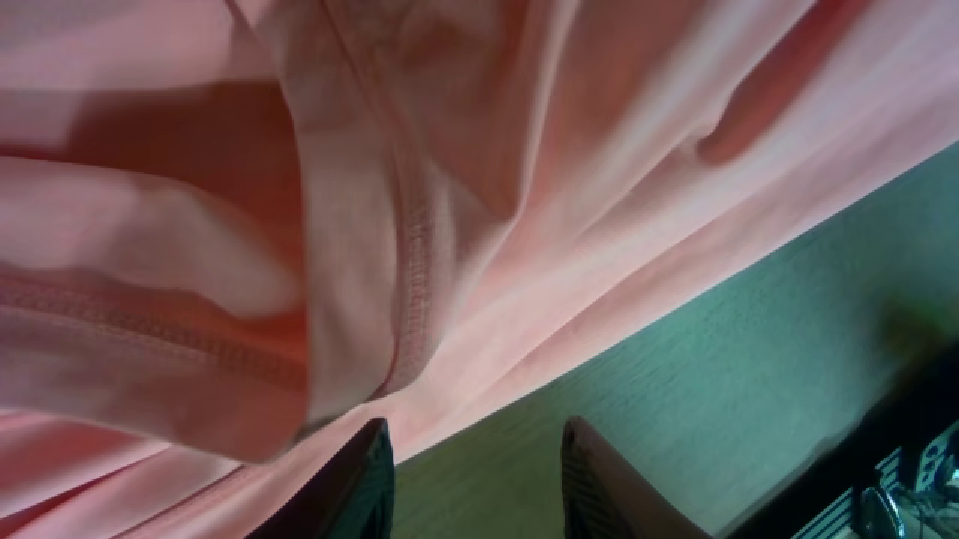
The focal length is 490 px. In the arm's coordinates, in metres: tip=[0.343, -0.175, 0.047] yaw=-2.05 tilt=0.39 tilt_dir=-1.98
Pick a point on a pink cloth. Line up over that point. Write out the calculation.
Pink cloth: at (271, 247)
Going straight down, the gripper lands at: (405, 312)
Offset right in the image ≈ -0.033 m
Offset up in the image ≈ 0.028 m
Image right, in the arm's axes = (cos(yaw), sin(yaw)) = (cos(-2.05), sin(-2.05)) = (-0.461, -0.887)
Image up, in the arm's axes = (-sin(yaw), cos(yaw)) = (0.887, -0.461)
Move = offset right × image right + offset up × image up = -0.033 × (-0.461, -0.887) + 0.028 × (0.887, -0.461) = (0.040, 0.016) m
New position = tip + move = (0.343, -0.175) + (0.040, 0.016) = (0.383, -0.159) m
Length of the move = √(0.040² + 0.016²) = 0.043 m
Lined up before the move (within 0.02 m)? 0.043 ≥ 0.02, so no
